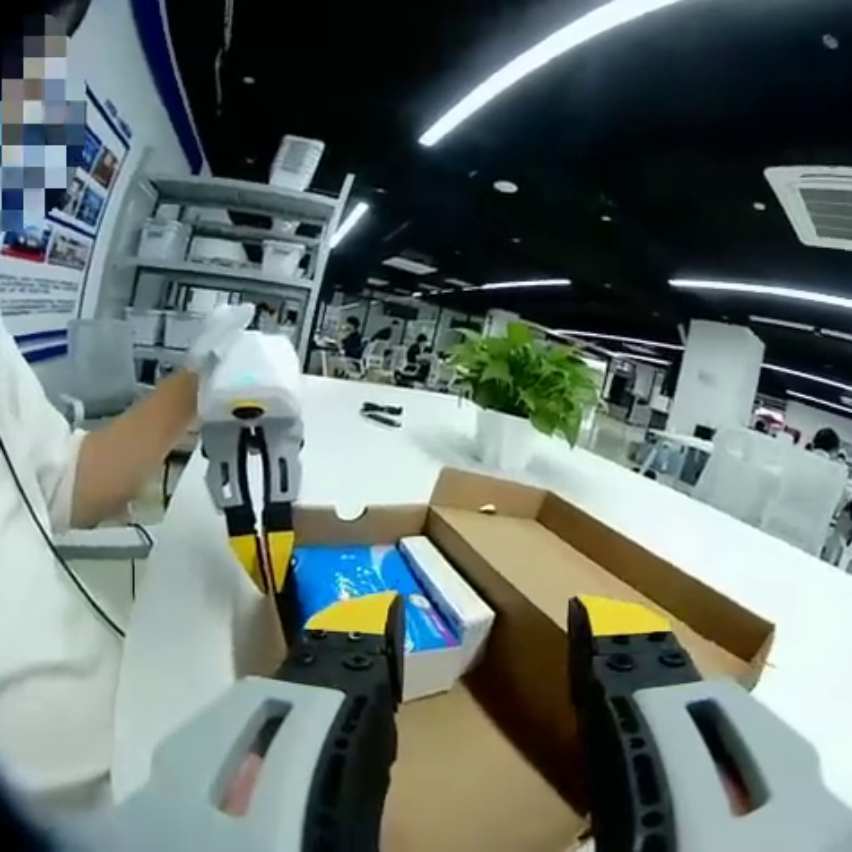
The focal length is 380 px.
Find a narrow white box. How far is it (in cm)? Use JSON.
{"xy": [433, 671], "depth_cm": 21.3}
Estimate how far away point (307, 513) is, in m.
0.28
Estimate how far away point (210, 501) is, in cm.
39.3
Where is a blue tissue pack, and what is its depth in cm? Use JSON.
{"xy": [329, 574], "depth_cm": 25.3}
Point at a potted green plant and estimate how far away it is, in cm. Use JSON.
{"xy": [528, 384], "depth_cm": 80.2}
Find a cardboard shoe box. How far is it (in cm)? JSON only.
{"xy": [508, 707], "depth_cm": 21.9}
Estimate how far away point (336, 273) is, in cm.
496.2
